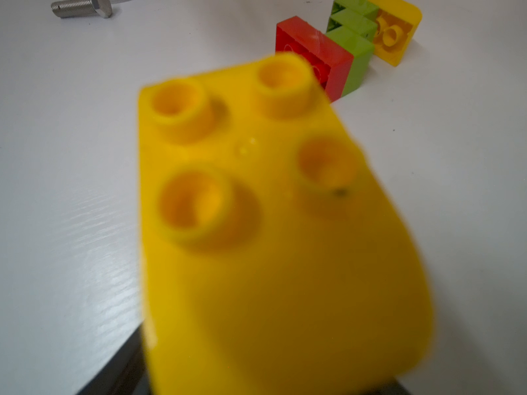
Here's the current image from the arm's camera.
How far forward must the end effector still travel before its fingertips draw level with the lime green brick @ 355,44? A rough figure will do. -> 13 centimeters
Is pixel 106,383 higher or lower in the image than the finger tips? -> Lower
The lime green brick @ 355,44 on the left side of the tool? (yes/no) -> No
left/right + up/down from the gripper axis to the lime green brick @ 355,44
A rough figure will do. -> 8 centimeters to the right, then 11 centimeters up
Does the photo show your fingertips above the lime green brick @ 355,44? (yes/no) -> No
